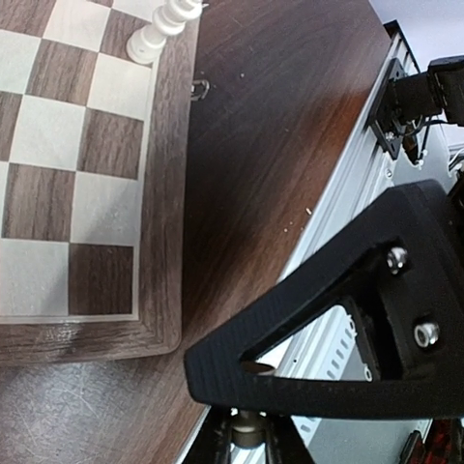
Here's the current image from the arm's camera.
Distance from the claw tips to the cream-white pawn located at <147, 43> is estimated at 15.9 centimetres.
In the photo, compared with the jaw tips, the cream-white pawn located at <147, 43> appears higher.
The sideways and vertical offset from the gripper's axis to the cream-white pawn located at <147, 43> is 4.9 centimetres left and 11.9 centimetres up.
